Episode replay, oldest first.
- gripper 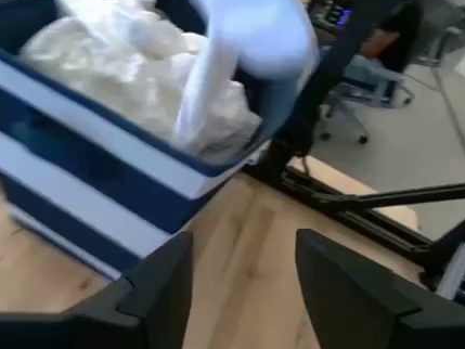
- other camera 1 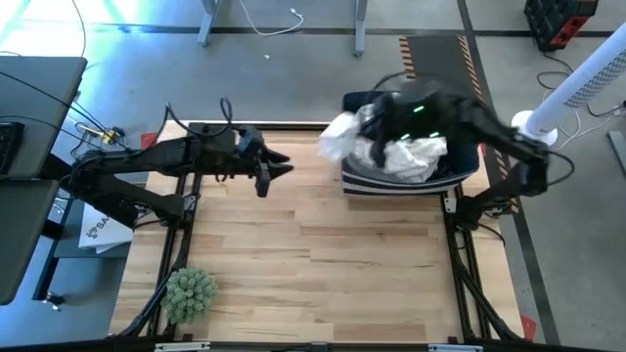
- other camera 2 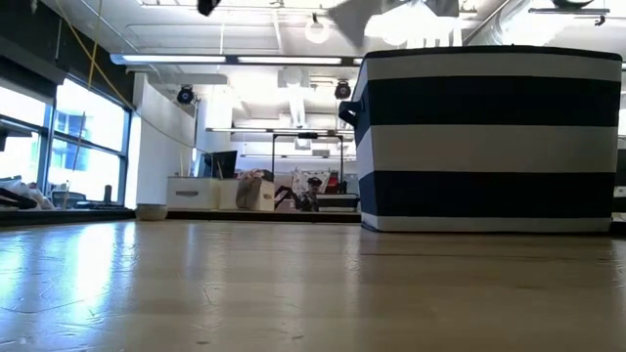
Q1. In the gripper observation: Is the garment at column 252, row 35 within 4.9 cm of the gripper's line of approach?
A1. nope

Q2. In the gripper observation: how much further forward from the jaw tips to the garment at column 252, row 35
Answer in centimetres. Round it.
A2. 22 cm

